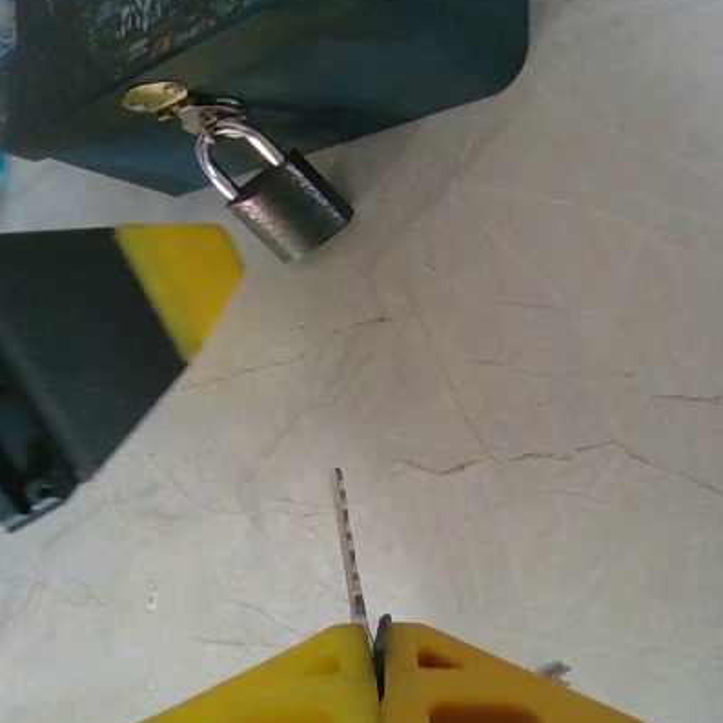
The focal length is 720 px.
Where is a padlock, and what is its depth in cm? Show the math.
Position in the image: (290, 204)
Edges: (211, 128), (324, 242)
Size in the image = √((324 − 211)² + (242 − 128)²) = 161 px
True size ≈ 4.8 cm
Depth = focal length × true size ÷ size in the image = 720 × 4.8 ÷ 161 = 21.5 cm
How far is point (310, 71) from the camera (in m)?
0.187
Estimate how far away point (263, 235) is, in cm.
23.3
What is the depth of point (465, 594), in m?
0.205
